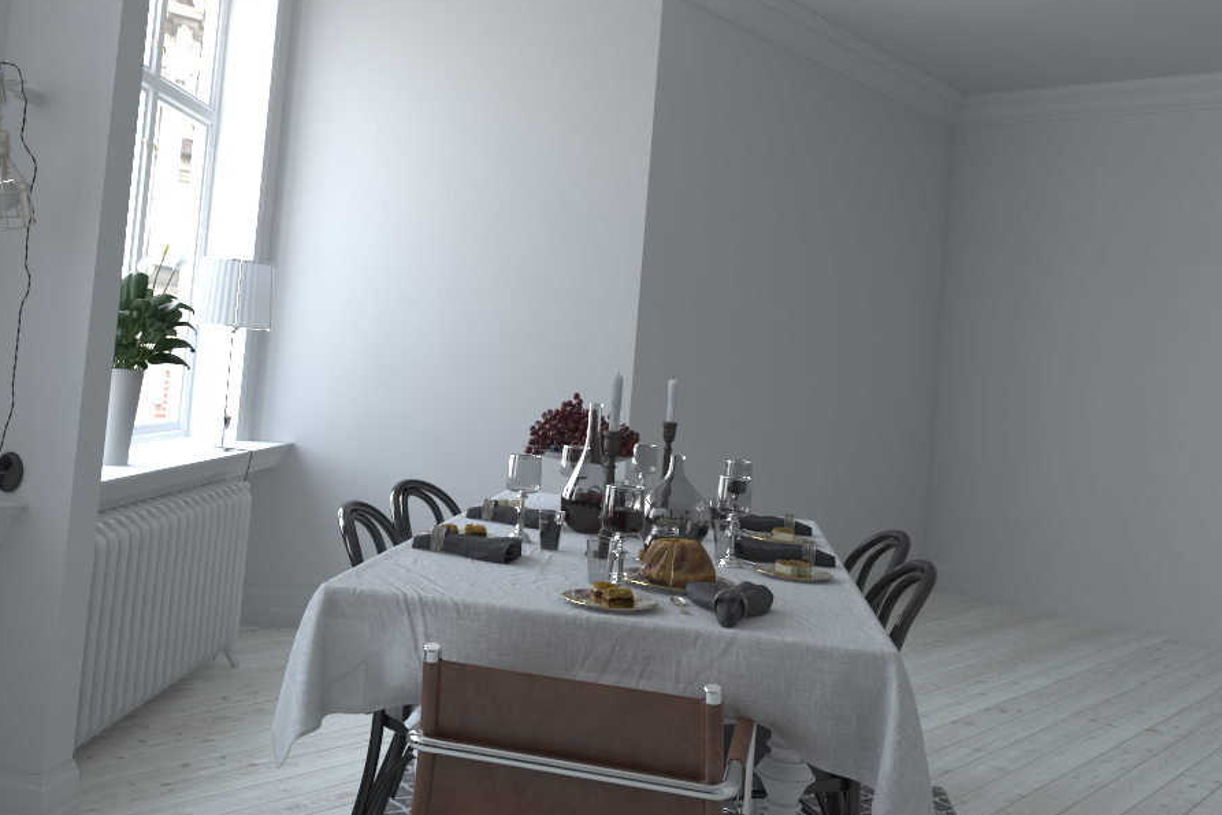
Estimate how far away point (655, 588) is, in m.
2.565
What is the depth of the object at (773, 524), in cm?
368.7
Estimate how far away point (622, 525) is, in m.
2.393
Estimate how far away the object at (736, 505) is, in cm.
291.4
